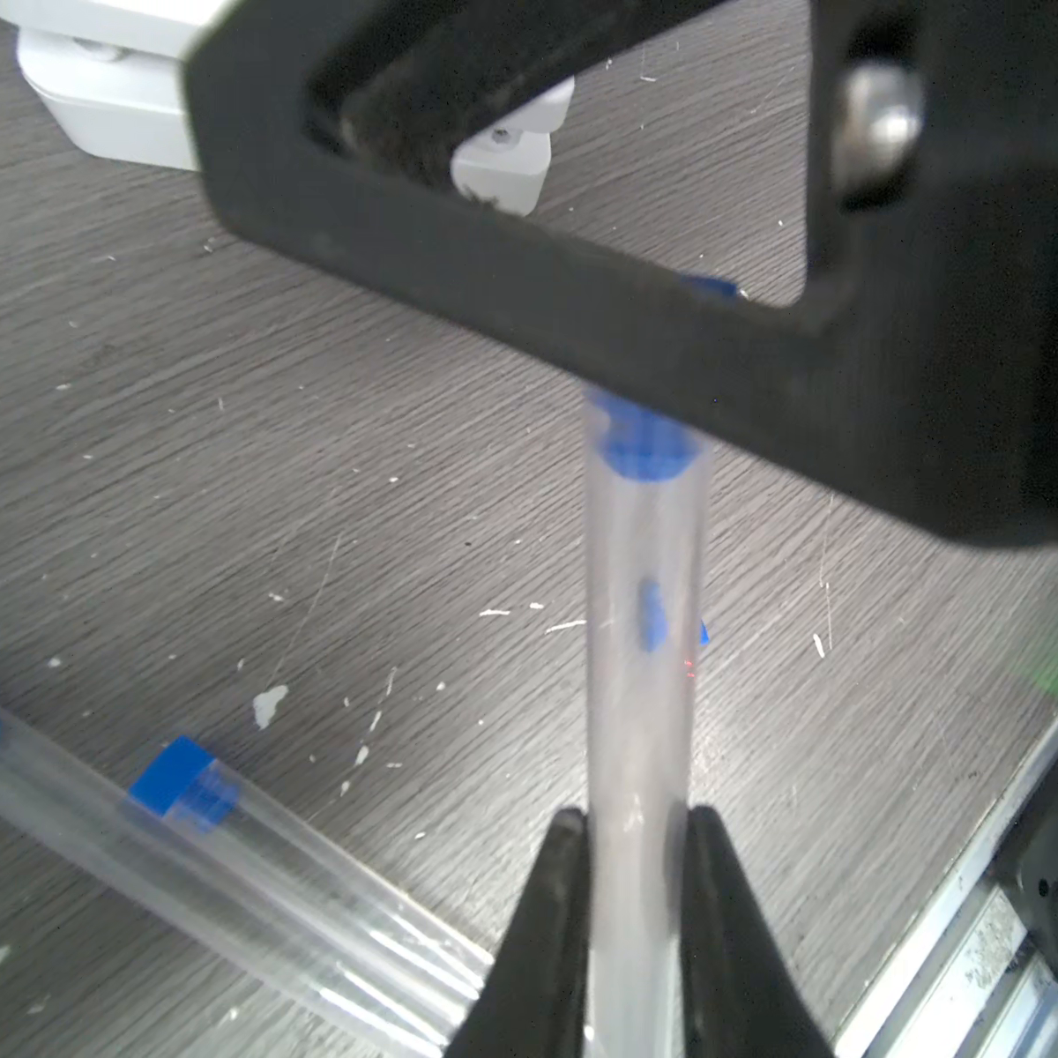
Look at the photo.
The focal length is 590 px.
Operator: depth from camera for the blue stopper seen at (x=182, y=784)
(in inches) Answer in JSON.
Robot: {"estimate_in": 6}
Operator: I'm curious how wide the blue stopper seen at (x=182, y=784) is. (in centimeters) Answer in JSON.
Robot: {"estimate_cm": 2}
